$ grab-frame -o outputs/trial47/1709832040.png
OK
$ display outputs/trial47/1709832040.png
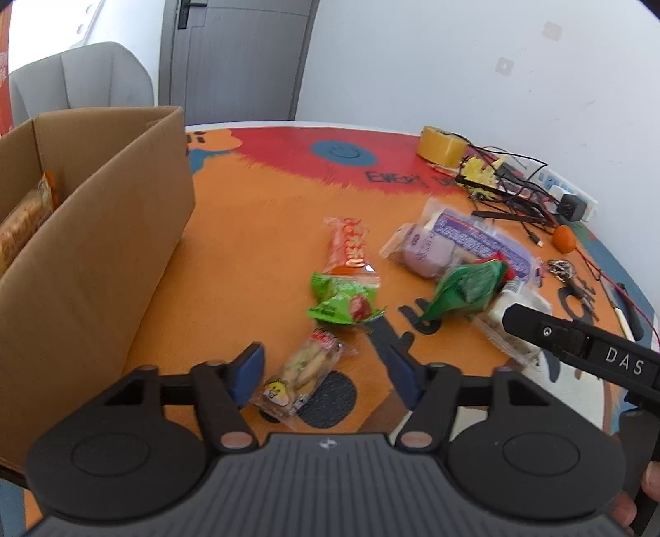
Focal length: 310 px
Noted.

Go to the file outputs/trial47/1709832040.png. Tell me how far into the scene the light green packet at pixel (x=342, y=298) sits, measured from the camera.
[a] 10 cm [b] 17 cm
b

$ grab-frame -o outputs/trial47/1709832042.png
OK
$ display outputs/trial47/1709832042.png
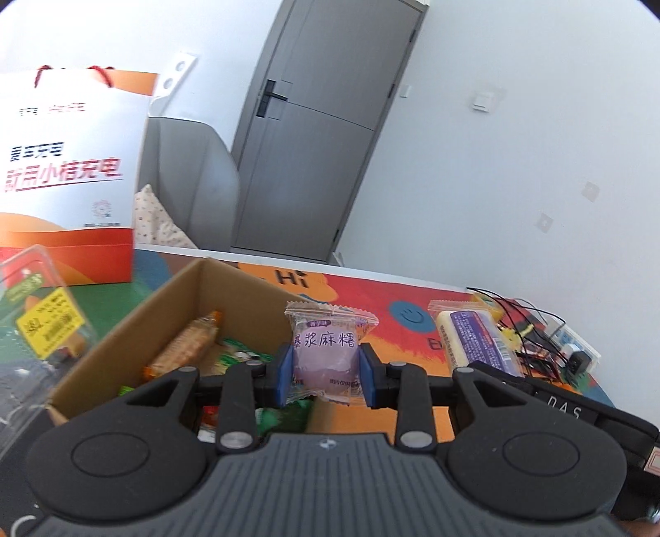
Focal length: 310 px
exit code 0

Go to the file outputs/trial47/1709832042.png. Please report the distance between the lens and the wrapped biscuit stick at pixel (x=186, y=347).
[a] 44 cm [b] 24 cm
b

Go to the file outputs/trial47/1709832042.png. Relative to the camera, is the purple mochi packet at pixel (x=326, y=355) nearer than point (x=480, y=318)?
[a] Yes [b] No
a

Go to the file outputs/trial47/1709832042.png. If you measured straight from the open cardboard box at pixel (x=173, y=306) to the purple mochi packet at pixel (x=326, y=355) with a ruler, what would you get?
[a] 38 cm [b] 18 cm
b

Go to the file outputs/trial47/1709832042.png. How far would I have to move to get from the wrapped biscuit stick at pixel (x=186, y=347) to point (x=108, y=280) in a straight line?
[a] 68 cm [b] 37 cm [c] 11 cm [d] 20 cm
d

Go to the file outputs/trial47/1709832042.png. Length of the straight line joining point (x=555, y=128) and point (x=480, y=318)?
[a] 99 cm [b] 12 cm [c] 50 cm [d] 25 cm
a

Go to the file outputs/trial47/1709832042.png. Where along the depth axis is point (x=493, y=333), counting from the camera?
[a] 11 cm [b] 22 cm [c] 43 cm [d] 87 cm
b

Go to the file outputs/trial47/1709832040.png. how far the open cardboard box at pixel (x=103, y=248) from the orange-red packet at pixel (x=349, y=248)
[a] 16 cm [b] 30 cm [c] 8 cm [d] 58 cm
a

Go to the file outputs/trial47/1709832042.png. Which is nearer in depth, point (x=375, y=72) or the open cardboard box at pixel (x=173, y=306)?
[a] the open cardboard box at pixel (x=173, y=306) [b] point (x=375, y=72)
a

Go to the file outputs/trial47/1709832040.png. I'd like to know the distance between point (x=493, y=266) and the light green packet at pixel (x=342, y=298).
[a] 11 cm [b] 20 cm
a

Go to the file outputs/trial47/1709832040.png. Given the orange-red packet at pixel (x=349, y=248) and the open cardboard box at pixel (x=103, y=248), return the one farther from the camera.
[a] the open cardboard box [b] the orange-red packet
b

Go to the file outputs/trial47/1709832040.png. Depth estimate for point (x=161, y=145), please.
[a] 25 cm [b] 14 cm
b

